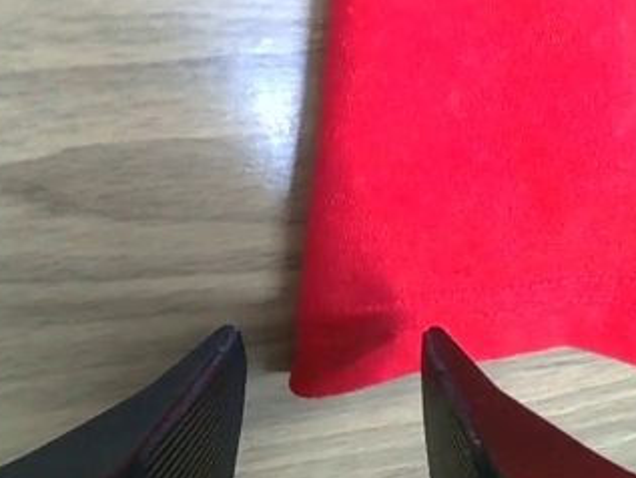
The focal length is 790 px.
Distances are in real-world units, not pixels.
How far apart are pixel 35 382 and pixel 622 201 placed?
4.73 inches

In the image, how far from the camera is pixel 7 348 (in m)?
0.138

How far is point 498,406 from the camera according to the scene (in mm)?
101

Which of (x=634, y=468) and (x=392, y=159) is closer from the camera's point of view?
(x=392, y=159)

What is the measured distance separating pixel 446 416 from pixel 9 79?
8.2cm

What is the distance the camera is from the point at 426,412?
0.127 metres

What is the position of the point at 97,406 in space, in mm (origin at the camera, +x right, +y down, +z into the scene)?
(-41, 31, 148)

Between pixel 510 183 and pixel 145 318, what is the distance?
0.075 m

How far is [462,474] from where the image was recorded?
8.5 cm

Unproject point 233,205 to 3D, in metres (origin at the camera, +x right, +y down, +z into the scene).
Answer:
(-0.015, -0.006, 0.142)

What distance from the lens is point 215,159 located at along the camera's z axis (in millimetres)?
137

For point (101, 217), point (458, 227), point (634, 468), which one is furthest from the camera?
point (634, 468)

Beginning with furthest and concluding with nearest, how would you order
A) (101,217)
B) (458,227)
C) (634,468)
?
(634,468)
(458,227)
(101,217)

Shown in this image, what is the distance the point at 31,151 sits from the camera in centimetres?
12.7

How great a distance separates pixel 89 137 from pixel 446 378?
6.8 centimetres

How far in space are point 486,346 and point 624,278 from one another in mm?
34

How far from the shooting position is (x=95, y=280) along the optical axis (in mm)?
138

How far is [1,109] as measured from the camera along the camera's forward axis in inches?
4.84

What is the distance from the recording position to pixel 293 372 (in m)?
0.156

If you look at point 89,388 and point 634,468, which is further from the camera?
point 634,468

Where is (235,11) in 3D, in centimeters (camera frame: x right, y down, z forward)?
(-1.3, -3.7, 12.9)

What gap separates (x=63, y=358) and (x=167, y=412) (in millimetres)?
49

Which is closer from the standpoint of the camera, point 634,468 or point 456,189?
point 456,189
